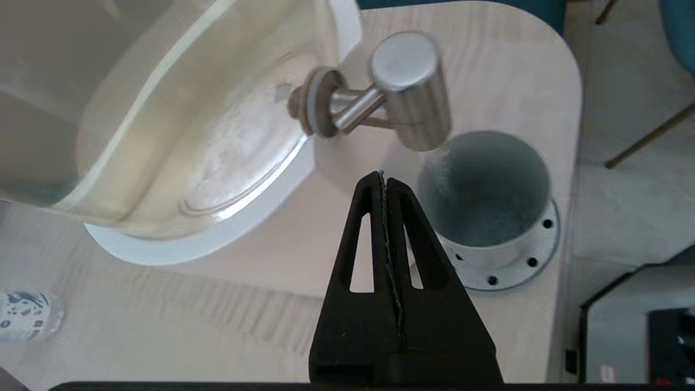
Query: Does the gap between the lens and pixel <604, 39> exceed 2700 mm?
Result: No
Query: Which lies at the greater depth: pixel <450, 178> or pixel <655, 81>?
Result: Pixel <655, 81>
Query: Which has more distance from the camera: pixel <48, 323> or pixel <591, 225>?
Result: Pixel <591, 225>
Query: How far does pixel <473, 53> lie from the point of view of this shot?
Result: 422 mm
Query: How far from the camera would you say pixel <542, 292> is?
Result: 312 mm
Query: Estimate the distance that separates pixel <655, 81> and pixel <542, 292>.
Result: 1051 mm
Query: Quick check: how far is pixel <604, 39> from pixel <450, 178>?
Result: 1189 mm
